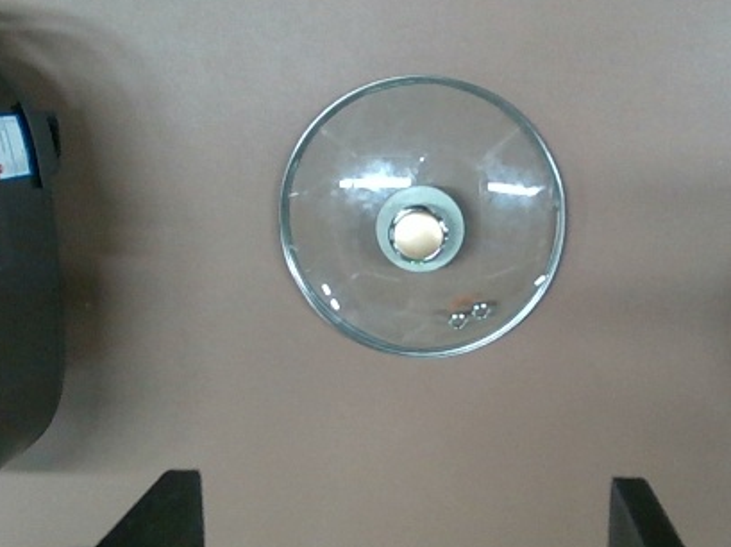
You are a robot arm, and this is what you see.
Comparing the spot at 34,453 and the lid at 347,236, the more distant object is the spot at 34,453.
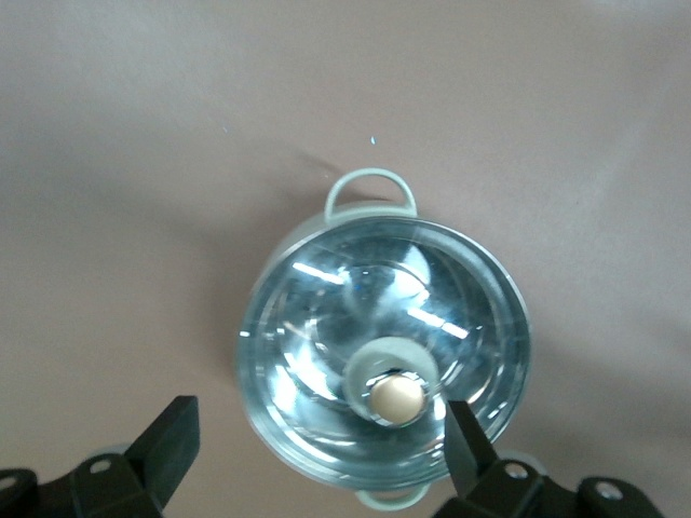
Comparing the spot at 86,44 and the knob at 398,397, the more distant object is the spot at 86,44.
